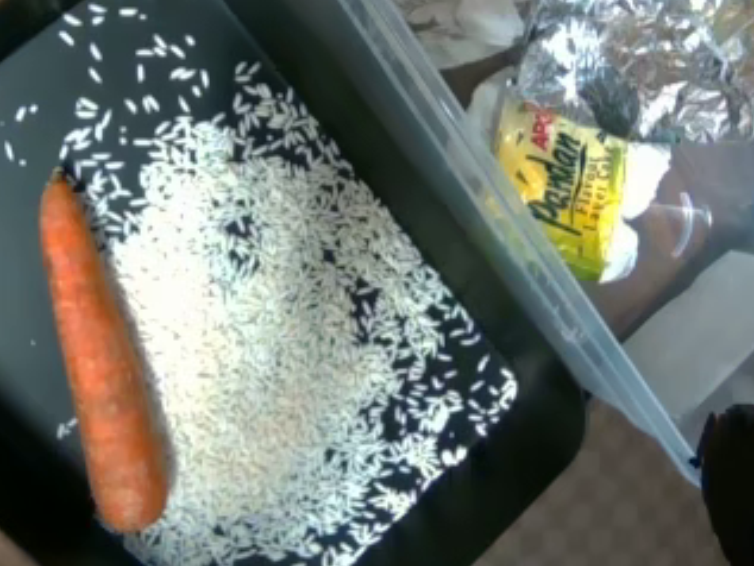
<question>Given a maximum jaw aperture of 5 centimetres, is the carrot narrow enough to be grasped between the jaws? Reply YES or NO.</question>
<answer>YES</answer>
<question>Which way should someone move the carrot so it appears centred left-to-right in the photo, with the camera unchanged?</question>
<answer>right</answer>
